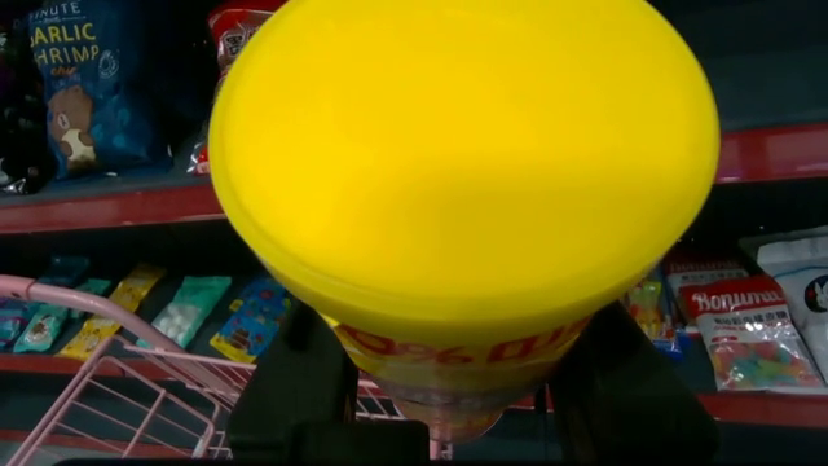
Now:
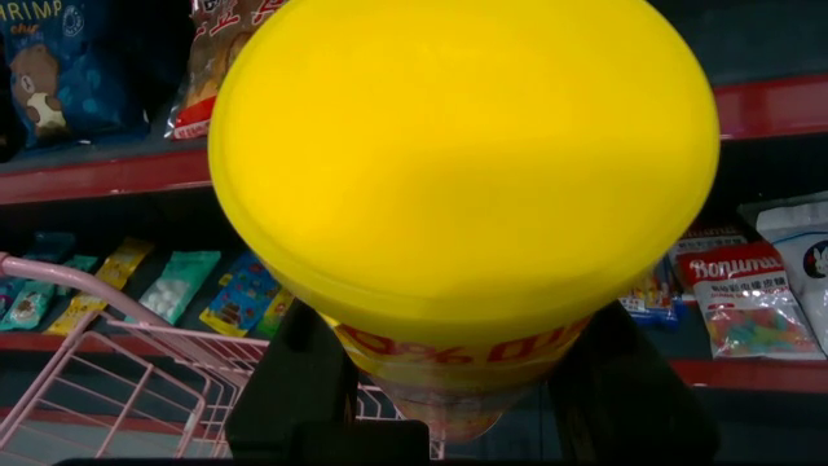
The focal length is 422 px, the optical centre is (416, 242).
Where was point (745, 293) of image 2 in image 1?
[748, 326]
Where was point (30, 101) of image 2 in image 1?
[64, 137]
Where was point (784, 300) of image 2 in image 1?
[787, 334]
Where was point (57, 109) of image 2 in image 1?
[89, 144]
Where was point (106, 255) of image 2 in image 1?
[120, 279]
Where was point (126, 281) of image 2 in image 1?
[138, 304]
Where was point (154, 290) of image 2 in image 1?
[166, 314]
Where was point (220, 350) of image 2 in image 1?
[231, 375]
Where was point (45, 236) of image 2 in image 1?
[61, 260]
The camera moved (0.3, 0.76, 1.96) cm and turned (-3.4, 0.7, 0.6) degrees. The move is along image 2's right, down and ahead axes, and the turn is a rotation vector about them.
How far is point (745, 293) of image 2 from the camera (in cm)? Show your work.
Match in image 1: (748, 326)
Lens distortion: small
Without the rotation = (748, 326) rotated by (3.4, -0.7, -0.6) degrees = (737, 296)
Disparity in x = 737 − 745 = -8 px, too small to triangulate
Depth ≈ 58.7 cm
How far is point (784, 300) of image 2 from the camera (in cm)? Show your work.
Match in image 1: (787, 334)
Lens distortion: small
Without the rotation = (787, 334) rotated by (3.4, -0.7, -0.6) degrees = (775, 303)
Disparity in x = 775 − 784 = -9 px, too small to triangulate
Depth ≈ 57.2 cm
